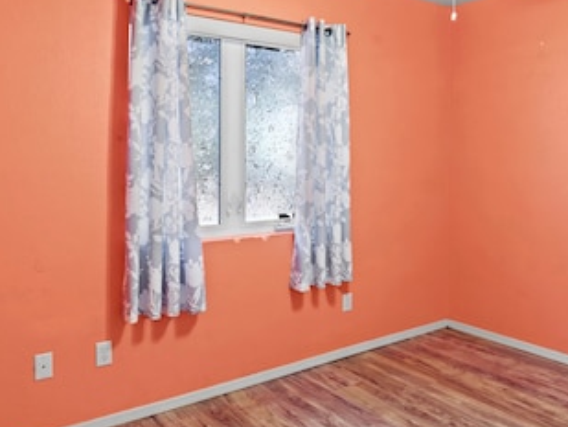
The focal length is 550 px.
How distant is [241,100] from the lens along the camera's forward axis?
3382 millimetres

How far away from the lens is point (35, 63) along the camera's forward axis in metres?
2.79

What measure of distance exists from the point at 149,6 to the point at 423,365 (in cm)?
266

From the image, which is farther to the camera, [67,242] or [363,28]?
[363,28]

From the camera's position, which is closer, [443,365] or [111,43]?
[111,43]

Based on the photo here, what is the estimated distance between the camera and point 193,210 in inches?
123

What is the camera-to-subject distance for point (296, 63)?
3497mm

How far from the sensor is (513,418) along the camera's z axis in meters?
2.77

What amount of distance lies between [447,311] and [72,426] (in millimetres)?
2614

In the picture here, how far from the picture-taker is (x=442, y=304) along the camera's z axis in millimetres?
4269

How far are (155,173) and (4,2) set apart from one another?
986 millimetres

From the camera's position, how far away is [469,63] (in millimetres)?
3936

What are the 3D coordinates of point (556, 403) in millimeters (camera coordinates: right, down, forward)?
(1482, 1048, 2875)

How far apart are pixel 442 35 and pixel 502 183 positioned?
1256 millimetres

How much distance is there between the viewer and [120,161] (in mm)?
3018

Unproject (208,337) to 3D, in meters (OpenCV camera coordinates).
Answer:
(-0.39, 0.68, 3.33)

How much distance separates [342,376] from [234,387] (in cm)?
64

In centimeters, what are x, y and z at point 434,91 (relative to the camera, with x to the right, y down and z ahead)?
(115, -94, 404)

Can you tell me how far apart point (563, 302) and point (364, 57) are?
83.3 inches

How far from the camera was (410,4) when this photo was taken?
3861 mm

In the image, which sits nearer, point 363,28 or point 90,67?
point 90,67
